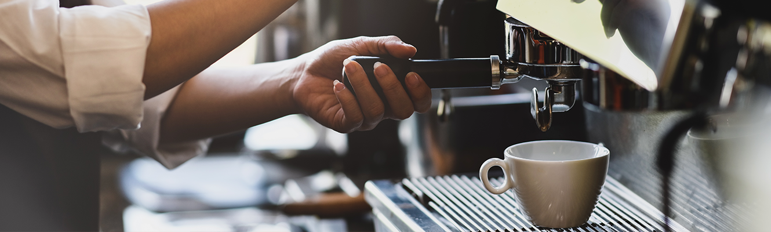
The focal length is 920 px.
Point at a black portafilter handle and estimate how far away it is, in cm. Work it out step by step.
Location: (430, 72)
Edges: (344, 72), (492, 73)
Span in pixels = sqrt((492 - 344)**2 + (73 - 72)**2) = 148 px
Real span ~ 12.6 cm
Depth = focal length * real span / span in pixels = 920 * 12.6 / 148 = 78.3 cm
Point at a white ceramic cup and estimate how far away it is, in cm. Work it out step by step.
Location: (552, 180)
Edges: (479, 174), (603, 183)
Span in pixels = sqrt((603 - 479)**2 + (183 - 174)**2) = 124 px
Real span ~ 10.4 cm
Depth = focal length * real span / span in pixels = 920 * 10.4 / 124 = 77.2 cm
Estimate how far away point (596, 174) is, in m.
0.769
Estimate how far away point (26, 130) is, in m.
0.889
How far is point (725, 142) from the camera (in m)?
0.768
